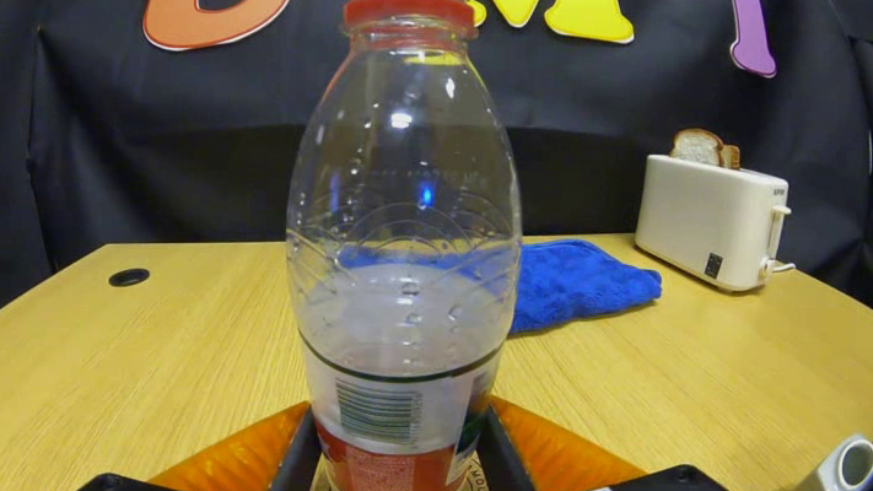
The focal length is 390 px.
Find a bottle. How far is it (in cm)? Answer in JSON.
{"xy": [407, 235], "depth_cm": 8.0}
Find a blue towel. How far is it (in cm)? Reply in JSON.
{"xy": [581, 284], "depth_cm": 33.1}
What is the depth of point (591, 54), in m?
0.45
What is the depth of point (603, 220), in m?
0.54
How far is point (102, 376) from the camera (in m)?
0.20
